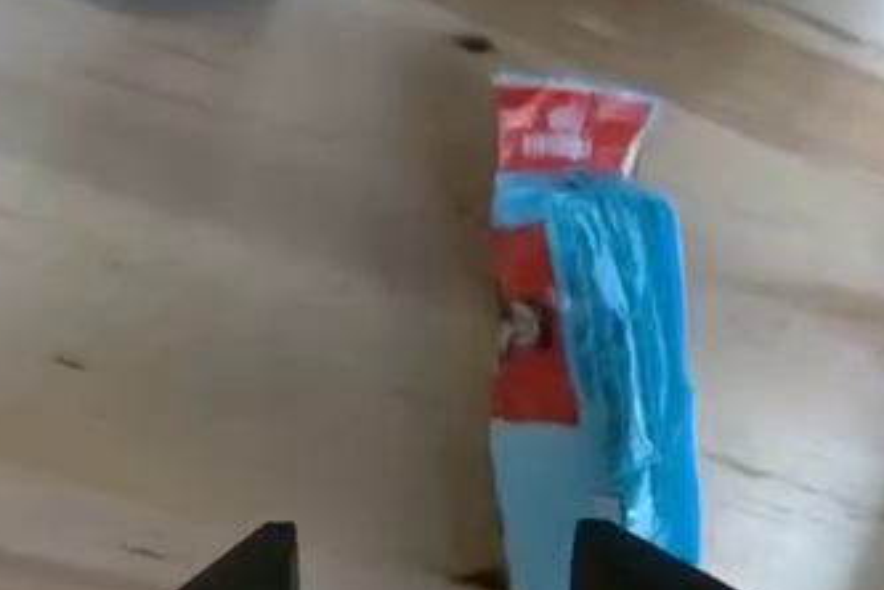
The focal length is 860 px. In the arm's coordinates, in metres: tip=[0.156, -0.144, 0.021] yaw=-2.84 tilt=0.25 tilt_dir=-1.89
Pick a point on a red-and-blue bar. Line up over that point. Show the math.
Red-and-blue bar: pixel (580, 405)
Where the gripper would land: (382, 482)
Error right in the picture ≈ 0.024 m
Error up in the picture ≈ 0.017 m
Picture right, in the arm's axes = (cos(yaw), sin(yaw)) = (cos(-2.84), sin(-2.84)) = (-0.955, -0.297)
Picture up, in the arm's axes = (-sin(yaw), cos(yaw)) = (0.297, -0.955)
Move = error right × picture right + error up × picture up = 0.024 × (-0.955, -0.297) + 0.017 × (0.297, -0.955) = (-0.018, -0.023) m
Goal = tip + move = (0.156, -0.144) + (-0.018, -0.023) = (0.138, -0.167) m
Length of the move = √((-0.018)² + (-0.023)²) = 0.029 m
Lined up already (within 0.02 m)? 0.029 ≥ 0.02, so no
